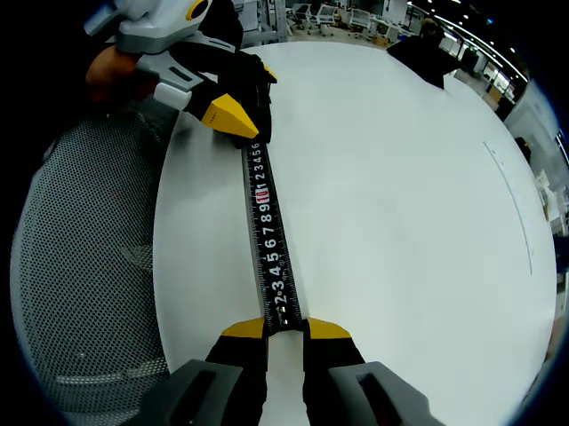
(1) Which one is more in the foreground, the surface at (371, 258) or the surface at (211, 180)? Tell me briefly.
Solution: The surface at (371, 258).
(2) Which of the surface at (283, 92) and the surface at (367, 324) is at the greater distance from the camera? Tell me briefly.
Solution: The surface at (283, 92), it's more distant.
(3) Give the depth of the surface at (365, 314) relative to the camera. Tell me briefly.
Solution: I'd estimate 12.0 cm.
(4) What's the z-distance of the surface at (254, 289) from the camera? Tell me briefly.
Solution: 13.1 cm, roughly.
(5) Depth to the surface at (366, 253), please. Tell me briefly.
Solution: Roughly 13.5 cm from the viewpoint.
